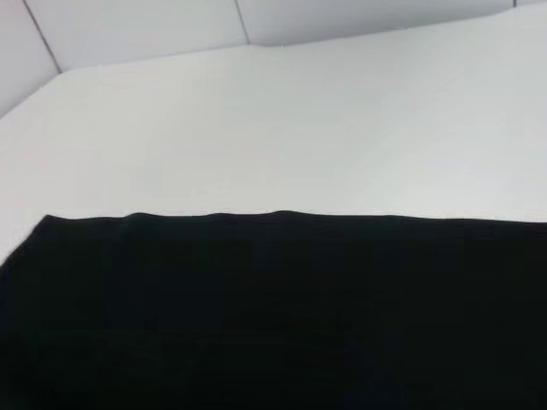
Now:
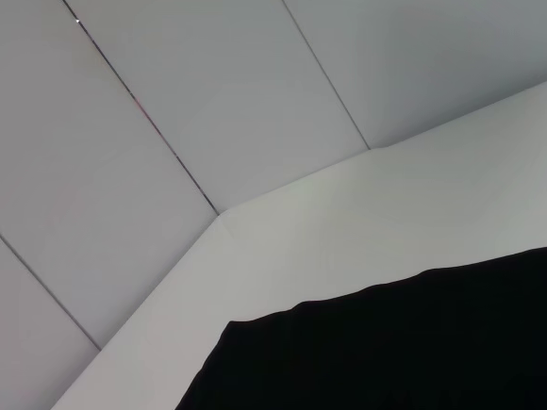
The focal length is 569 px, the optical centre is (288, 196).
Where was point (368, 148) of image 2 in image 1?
[248, 42]
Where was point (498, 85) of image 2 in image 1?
[399, 13]
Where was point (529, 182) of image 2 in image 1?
[406, 135]
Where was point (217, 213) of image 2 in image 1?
[59, 70]
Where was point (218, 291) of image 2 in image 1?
[40, 170]
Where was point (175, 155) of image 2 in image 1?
out of view
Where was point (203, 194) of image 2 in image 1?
[43, 44]
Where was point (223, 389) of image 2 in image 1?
[22, 298]
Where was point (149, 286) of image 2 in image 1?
out of view
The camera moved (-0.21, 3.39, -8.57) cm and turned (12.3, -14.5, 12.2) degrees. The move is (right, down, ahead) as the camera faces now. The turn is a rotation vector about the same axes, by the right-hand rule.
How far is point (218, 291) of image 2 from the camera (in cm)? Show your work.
In image 1: (40, 170)
Lens distortion: small
With the camera's turn undone = (40, 170) rotated by (-12.3, 14.5, -12.2) degrees = (206, 326)
Disparity in y = 326 - 291 = 35 px
Pixels from centre = 326 - 196 = 130 px
Depth = (focal length * move down - pixels from centre * move ahead) / disparity = (569 * 3.39 - 130 * (-8.57)) / 35 = (1928.91 - (-1114.1)) / 35 = 3043.01 / 35 = 86.9 cm
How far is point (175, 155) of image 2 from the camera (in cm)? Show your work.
In image 1: out of view, so can't triangulate
Depth ≈ 116.2 cm
